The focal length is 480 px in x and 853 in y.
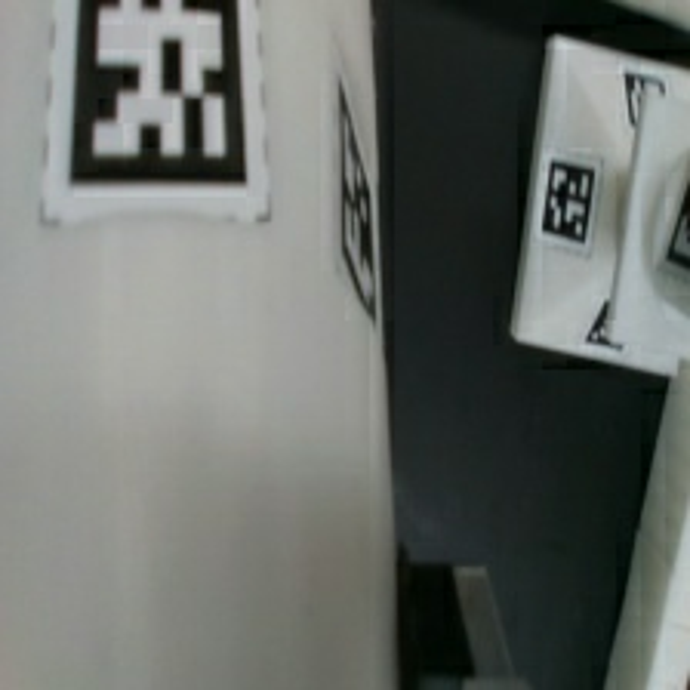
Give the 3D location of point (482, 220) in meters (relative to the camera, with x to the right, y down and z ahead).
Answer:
(0.069, -0.035, 0.253)

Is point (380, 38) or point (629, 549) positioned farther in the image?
point (629, 549)

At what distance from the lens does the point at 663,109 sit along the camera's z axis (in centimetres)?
18.4

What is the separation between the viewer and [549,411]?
0.267m

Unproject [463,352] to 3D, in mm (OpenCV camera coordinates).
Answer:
(61, 4, 262)

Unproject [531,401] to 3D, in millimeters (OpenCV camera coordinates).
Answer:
(99, 19, 266)

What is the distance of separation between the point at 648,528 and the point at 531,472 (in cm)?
6.5

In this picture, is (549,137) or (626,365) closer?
(549,137)

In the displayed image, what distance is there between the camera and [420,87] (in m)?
0.245

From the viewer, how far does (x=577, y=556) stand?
10.94 inches

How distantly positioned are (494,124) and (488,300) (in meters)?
0.051

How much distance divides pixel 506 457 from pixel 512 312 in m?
0.046

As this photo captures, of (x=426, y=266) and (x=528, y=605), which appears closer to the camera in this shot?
(x=426, y=266)

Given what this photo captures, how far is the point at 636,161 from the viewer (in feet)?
0.616

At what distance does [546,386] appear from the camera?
265mm

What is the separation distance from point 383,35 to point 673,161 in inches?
5.07

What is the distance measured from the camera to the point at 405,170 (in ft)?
0.818

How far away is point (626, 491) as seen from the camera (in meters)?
0.274

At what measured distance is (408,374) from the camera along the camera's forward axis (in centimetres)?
26.3

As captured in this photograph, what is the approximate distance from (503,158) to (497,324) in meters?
0.049

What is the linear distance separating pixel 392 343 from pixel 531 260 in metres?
0.074
